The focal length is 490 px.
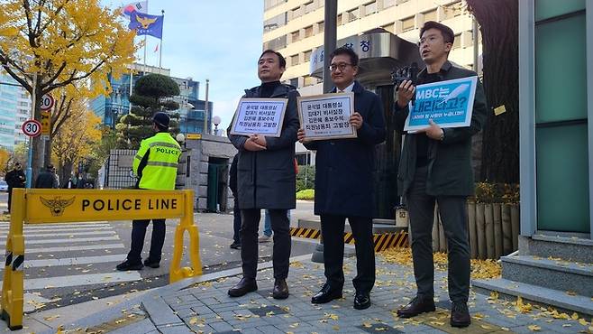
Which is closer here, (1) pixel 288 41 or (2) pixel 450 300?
(2) pixel 450 300

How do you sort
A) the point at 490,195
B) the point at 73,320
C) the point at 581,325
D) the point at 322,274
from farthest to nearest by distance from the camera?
1. the point at 490,195
2. the point at 322,274
3. the point at 73,320
4. the point at 581,325

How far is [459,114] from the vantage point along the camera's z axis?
3.46 meters

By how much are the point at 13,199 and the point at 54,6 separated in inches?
538

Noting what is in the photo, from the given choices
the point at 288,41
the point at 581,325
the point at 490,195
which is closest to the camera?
the point at 581,325

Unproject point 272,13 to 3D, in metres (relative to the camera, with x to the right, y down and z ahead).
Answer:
(-3.03, -19.52, 62.25)

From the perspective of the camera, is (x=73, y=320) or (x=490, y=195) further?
(x=490, y=195)

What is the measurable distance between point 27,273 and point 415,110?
529 centimetres

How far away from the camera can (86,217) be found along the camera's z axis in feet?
15.0

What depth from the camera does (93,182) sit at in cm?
4197

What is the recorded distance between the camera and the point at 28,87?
16375mm

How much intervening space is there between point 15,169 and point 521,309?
17580mm

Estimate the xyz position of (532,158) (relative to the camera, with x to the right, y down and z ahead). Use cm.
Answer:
(235, -9, 488)

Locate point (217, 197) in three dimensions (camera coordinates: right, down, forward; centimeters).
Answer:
(-293, 112, 1822)

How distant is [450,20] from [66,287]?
4126 cm

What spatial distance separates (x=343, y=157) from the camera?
4105 mm

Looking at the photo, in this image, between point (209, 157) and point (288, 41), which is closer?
point (209, 157)

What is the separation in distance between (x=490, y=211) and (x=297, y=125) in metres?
3.61

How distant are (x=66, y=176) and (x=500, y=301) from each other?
1875 inches

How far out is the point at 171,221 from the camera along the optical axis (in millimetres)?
13836

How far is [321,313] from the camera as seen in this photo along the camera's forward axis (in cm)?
379

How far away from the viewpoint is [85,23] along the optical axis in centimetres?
1570

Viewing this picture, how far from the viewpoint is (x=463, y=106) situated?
3.45 meters
